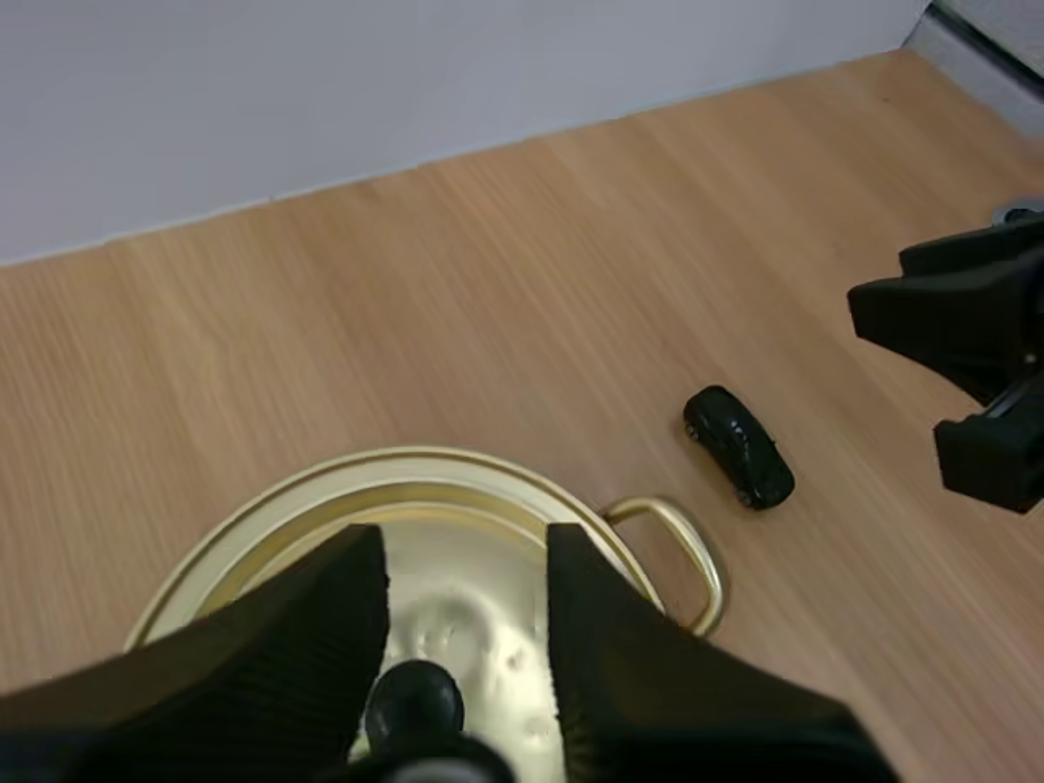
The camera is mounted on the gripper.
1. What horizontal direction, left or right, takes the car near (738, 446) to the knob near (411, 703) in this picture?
left
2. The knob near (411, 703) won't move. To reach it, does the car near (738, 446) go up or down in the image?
down
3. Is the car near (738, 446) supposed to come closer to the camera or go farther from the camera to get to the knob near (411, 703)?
closer
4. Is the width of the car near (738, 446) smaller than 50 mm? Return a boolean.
true
